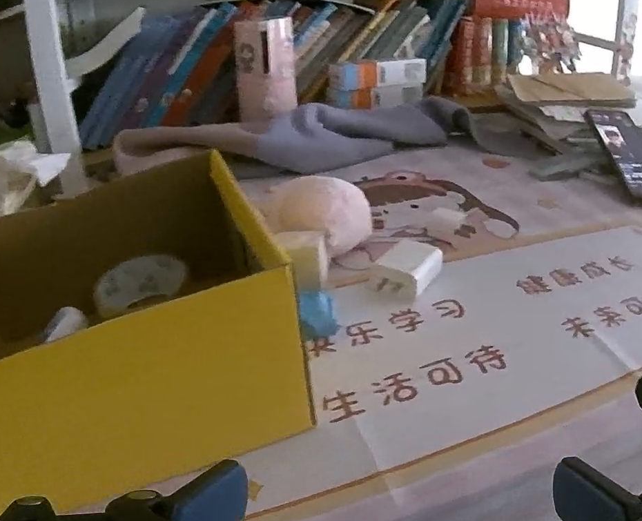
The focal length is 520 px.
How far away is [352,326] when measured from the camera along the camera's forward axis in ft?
1.290

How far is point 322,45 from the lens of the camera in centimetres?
77.7

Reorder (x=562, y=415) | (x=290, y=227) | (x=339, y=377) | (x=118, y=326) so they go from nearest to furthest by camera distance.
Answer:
(x=118, y=326) < (x=562, y=415) < (x=339, y=377) < (x=290, y=227)

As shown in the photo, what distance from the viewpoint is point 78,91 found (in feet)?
2.377

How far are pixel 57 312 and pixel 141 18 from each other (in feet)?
1.666

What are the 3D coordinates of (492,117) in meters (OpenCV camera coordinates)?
(0.276, -0.246, 0.806)

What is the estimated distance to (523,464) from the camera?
0.266 meters

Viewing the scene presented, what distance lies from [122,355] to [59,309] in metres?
0.238

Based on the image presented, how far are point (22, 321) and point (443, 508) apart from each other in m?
0.384

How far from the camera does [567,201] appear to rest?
1.871 ft

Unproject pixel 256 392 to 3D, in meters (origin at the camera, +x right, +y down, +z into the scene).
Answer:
(-0.036, 0.071, 0.274)

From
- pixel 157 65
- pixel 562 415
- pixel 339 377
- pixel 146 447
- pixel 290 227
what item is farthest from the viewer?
pixel 157 65

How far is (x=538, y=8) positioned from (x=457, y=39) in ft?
0.622

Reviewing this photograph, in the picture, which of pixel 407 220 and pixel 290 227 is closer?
pixel 290 227

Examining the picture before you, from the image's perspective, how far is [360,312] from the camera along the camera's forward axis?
1.335ft

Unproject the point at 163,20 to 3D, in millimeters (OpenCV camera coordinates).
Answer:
(-249, -370, 703)

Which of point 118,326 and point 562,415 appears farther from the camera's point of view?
point 562,415

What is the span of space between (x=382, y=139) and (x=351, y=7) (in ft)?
0.804

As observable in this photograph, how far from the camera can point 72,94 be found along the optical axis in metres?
0.720

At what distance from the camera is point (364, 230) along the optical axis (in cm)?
46.4

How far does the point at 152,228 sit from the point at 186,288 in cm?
7.0

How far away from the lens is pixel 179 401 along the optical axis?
0.256 meters

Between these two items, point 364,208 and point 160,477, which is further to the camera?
point 364,208
